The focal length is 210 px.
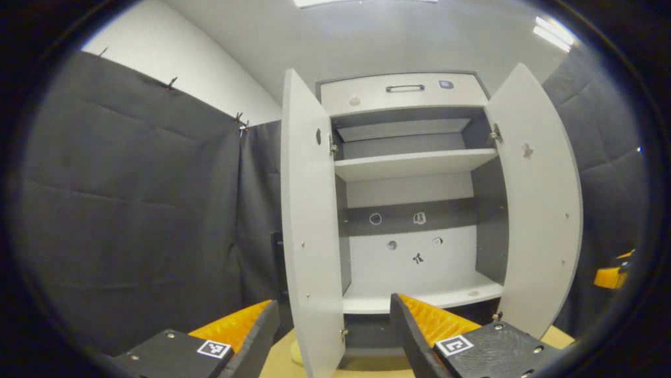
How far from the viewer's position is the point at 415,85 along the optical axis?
532mm

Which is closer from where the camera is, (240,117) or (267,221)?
(267,221)

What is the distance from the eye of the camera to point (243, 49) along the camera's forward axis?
1.52m

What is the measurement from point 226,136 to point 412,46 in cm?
200.9

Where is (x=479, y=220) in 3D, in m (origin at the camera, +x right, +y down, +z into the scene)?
(0.534, 0.128, 0.632)

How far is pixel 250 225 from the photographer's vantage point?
3.390ft

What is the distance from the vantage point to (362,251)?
29.56 inches

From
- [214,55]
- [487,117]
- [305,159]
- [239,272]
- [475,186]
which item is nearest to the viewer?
[305,159]

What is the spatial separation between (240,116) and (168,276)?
1238 mm

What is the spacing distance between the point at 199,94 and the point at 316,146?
1390 mm

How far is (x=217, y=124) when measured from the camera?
1.05 metres

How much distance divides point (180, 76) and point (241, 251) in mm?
1424

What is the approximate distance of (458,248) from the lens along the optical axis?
26.95 inches

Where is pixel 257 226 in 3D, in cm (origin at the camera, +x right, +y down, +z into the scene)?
(-41.0, 22.0, 103.0)

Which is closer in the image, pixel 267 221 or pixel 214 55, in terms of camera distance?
pixel 267 221

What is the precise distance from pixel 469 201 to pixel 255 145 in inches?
46.06

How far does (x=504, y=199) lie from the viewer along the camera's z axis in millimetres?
448

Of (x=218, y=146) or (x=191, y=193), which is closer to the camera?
(x=191, y=193)

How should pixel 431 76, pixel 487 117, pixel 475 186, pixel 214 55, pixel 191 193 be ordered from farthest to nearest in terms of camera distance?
pixel 214 55 → pixel 191 193 → pixel 475 186 → pixel 431 76 → pixel 487 117

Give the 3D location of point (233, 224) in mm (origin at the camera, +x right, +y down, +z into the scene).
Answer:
(-560, 220, 1035)

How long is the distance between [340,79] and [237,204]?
2.939 feet

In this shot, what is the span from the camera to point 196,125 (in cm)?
89.0

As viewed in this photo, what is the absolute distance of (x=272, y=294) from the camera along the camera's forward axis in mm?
948
